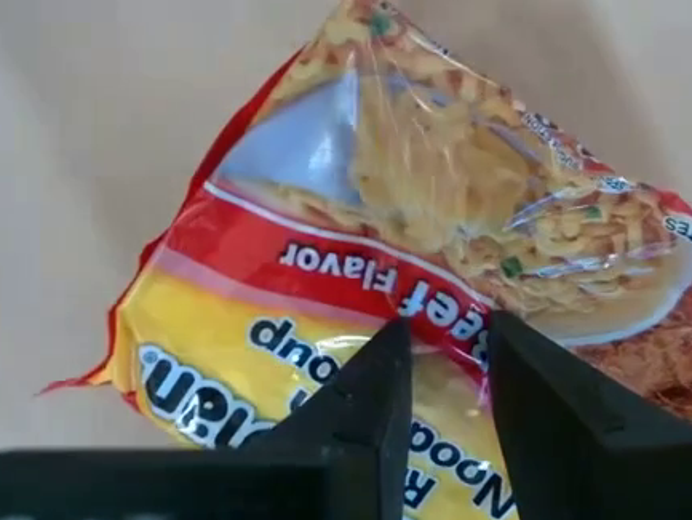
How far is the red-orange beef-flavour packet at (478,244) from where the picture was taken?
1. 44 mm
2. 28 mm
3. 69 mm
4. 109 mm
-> 4
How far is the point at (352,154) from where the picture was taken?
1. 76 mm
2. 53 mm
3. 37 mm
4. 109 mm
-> 4
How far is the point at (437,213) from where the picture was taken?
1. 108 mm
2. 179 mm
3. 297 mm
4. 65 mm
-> 1
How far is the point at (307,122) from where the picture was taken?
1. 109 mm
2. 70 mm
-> 1
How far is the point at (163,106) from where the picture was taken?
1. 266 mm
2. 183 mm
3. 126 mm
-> 3
